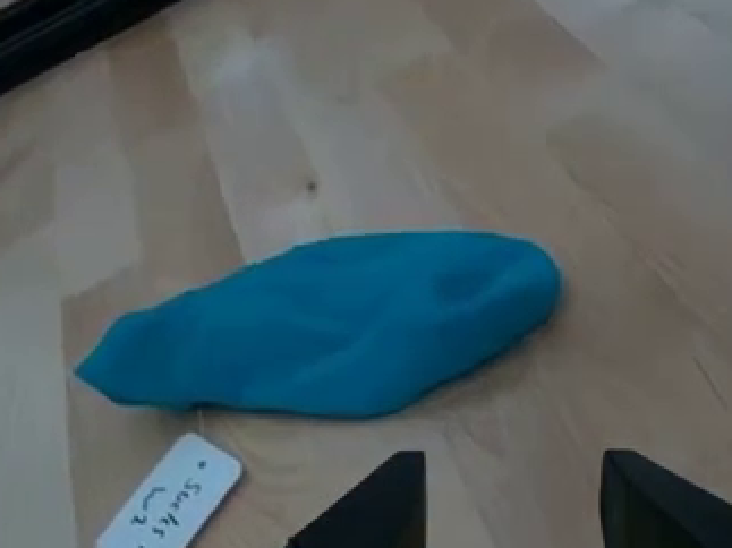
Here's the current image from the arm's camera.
### If this image were displayed normally, would the small white handwritten paper tag @ <162, 517> show up on the right or left half?
left

### After setting the jaws for the small white handwritten paper tag @ <162, 517> and then reaching for the teal fabric garment @ <325, 336>, is the jaw gap too wide or too narrow?
too narrow

### If the camera swivels sideways, in which direction, right or left, is the small white handwritten paper tag @ <162, 517> lost before it is ever centred?
right

### Claim one: the teal fabric garment @ <325, 336> is longer than the small white handwritten paper tag @ <162, 517>. Claim two: the teal fabric garment @ <325, 336> is shorter than the small white handwritten paper tag @ <162, 517>. Which one can be accepted, claim one or claim two?
claim one

